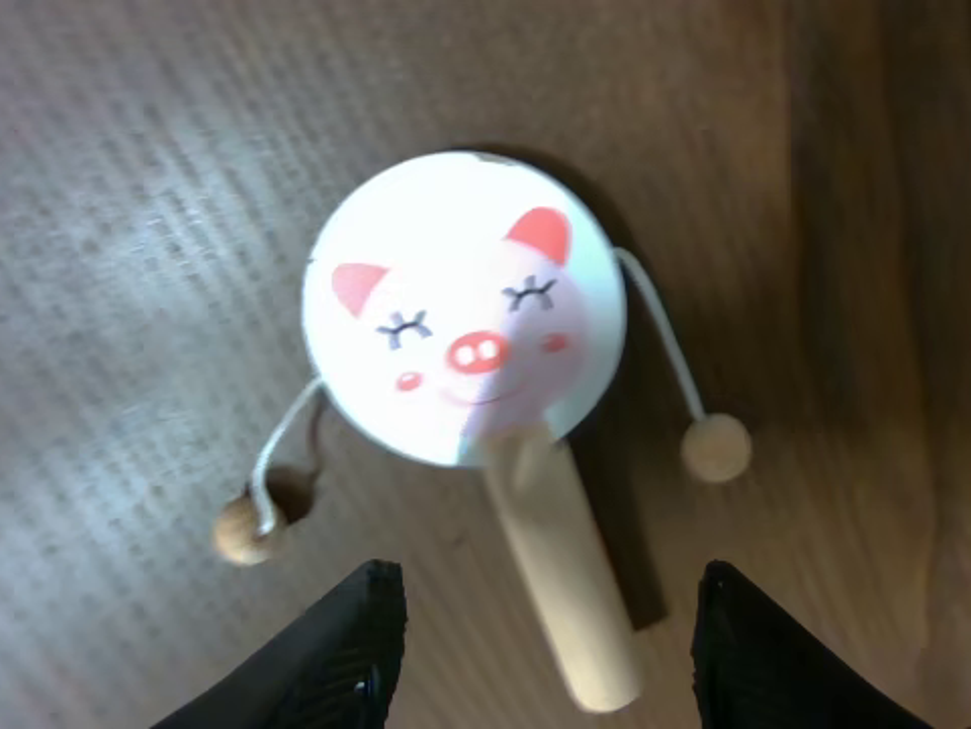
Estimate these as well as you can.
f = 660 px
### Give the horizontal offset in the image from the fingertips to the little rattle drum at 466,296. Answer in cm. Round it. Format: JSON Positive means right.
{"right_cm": -1}

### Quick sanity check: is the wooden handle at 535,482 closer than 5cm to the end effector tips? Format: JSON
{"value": true}

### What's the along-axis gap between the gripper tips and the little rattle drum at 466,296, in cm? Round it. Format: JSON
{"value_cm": 3}

